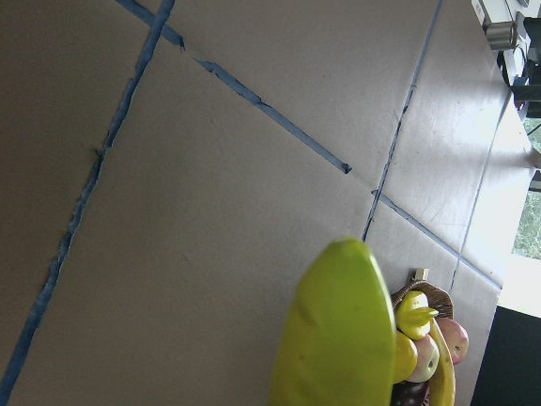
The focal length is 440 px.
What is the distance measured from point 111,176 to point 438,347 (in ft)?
1.984

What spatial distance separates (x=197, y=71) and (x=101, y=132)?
0.327 feet

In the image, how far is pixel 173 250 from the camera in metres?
0.385

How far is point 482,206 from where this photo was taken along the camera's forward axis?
972 millimetres

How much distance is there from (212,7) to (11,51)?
6.54 inches

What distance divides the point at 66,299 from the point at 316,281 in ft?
0.806

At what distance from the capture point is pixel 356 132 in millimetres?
560

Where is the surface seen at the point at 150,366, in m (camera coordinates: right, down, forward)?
(-0.105, 0.144, 0.388)

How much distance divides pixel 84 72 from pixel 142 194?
0.100 metres

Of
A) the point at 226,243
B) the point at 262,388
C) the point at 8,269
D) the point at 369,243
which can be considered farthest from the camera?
the point at 369,243

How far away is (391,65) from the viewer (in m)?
0.596

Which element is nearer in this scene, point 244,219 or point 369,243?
point 244,219

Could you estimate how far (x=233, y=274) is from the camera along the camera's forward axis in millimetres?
443

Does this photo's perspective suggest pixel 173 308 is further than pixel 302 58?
No

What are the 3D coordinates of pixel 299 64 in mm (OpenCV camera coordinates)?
(30, -147, 462)

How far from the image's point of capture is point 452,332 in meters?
0.751

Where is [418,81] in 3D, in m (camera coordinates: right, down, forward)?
(0.226, -0.186, 0.660)

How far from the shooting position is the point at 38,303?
0.310 meters

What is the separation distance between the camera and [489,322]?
117.1cm

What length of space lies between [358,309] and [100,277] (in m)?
0.256

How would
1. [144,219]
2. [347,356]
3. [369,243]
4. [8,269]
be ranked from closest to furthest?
1. [347,356]
2. [8,269]
3. [144,219]
4. [369,243]

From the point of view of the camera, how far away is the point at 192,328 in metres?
0.416

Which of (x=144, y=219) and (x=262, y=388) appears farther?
(x=262, y=388)
